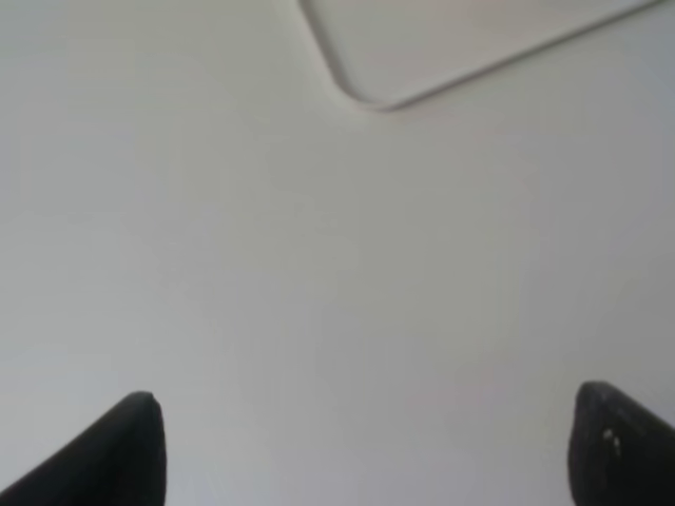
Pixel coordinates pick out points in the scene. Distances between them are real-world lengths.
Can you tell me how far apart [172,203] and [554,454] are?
27.2cm

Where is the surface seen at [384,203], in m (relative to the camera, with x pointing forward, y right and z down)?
(0.399, 0.026, -0.033)

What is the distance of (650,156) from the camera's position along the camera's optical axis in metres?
0.40

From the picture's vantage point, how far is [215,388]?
1.242 feet

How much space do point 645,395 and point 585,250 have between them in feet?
0.29

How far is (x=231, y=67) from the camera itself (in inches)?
16.52

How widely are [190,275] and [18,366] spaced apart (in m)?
0.12

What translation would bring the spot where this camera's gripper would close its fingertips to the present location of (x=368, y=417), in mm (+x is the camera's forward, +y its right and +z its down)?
(248, 11, 63)

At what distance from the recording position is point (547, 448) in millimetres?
363

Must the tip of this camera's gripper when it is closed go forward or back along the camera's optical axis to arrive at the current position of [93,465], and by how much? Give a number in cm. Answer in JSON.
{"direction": "back", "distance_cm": 3.1}

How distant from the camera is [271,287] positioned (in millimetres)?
391

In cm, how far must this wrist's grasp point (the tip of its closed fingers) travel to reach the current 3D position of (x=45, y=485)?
5.7

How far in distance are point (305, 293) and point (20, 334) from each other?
0.17 m

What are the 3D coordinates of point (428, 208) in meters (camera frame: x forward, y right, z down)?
(0.398, 0.053, -0.030)

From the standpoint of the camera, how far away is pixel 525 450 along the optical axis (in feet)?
1.19

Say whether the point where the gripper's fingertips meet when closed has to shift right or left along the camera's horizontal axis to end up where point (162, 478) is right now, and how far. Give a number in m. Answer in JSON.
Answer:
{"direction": "left", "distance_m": 0.037}

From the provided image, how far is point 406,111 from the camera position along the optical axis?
1.353 ft

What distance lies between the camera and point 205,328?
38.7 centimetres

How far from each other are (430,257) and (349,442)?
0.12m

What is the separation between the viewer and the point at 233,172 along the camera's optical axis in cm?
40.6

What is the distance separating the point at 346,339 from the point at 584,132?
0.20 metres

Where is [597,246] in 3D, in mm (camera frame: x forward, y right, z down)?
(387, 153, -6)
